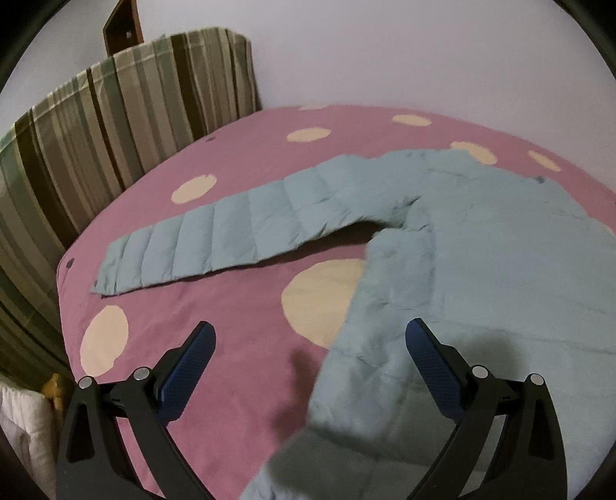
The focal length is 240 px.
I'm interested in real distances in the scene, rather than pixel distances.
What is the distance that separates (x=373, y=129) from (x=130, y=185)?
712 millimetres

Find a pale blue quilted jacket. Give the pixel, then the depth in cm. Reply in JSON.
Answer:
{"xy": [481, 254], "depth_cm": 18.7}

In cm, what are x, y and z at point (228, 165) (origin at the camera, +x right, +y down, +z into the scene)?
(-17.3, -19.6, 45.2)

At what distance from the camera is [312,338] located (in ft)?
0.587

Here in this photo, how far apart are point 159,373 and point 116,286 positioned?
0.268 m

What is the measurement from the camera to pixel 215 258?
0.802 ft

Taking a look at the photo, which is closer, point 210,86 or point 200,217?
point 200,217

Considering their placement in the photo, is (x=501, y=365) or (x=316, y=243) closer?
(x=501, y=365)

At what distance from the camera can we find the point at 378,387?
0.421 ft

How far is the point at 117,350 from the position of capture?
0.580 ft

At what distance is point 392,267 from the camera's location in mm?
186

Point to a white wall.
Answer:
(423, 57)

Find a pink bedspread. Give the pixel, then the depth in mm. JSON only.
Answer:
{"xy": [230, 307], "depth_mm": 208}

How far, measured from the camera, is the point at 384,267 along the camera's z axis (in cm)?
18.7

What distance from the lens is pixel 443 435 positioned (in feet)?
0.321

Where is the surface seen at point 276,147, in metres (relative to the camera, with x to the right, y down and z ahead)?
(-0.075, -0.246, 0.481)

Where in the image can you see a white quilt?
(23, 427)

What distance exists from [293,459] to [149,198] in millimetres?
547

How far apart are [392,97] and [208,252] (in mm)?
745

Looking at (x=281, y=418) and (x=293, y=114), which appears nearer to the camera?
(x=281, y=418)

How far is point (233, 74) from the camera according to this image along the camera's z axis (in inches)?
27.77
